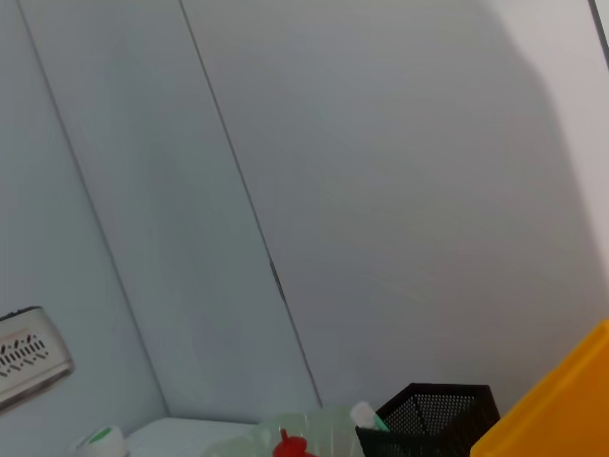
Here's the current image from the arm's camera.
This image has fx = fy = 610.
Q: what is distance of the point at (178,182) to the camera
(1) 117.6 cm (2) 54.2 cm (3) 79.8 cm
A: (3) 79.8 cm
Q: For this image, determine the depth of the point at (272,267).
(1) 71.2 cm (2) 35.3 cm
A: (1) 71.2 cm
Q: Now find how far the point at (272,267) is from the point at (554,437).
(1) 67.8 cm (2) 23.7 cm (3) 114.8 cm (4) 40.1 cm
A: (4) 40.1 cm
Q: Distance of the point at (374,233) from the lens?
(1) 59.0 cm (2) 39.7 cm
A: (1) 59.0 cm
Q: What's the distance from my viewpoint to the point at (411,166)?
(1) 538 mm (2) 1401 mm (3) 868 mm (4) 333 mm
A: (1) 538 mm
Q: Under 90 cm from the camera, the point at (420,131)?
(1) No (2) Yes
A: (2) Yes
